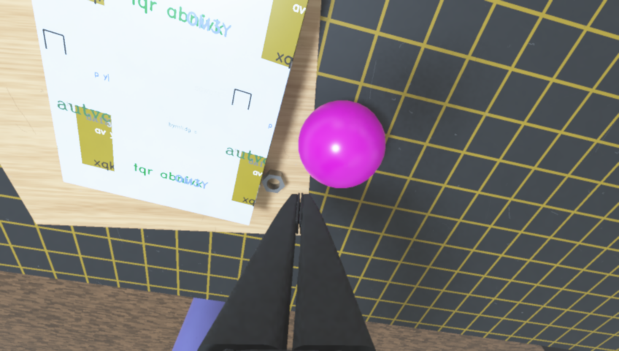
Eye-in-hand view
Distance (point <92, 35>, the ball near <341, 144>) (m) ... 0.171
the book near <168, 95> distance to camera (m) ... 0.187
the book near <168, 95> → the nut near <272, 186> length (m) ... 0.118
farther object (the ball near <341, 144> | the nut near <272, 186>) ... nut
